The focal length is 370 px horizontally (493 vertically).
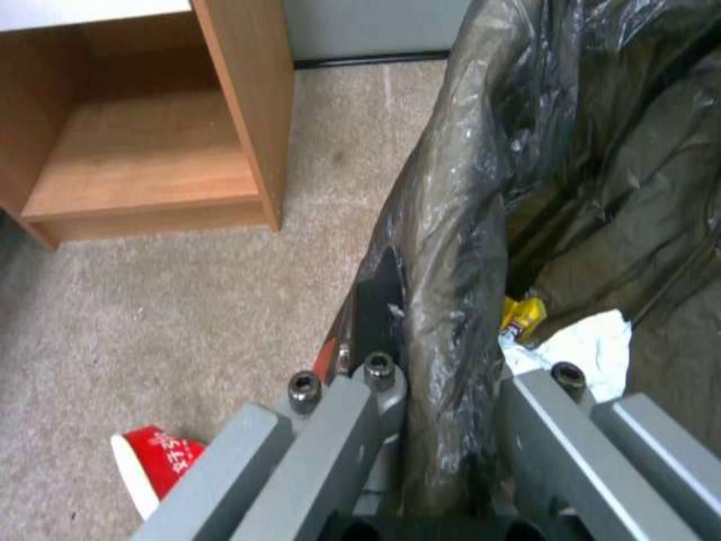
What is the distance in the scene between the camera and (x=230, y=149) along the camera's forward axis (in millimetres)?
573

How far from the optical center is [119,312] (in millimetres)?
549

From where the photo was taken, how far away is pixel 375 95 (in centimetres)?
70.1

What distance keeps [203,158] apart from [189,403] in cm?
27.8

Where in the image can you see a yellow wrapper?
(522, 315)

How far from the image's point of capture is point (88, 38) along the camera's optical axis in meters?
0.690

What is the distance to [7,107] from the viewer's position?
53.4cm

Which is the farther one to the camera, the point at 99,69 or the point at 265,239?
the point at 99,69

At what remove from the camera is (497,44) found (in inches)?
5.08

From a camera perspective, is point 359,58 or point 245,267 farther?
point 359,58

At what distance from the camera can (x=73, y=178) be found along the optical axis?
1.881ft

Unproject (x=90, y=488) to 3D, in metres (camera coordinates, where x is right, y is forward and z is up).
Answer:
(-0.336, 0.450, -0.196)

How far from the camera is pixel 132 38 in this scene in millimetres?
697

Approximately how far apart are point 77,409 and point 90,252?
0.206 metres

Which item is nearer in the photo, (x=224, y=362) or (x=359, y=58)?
(x=224, y=362)

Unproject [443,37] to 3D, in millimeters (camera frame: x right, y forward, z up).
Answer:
(159, 706, 348)

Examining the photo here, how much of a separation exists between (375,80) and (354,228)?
0.908 feet

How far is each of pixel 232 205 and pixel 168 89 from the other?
0.788 ft
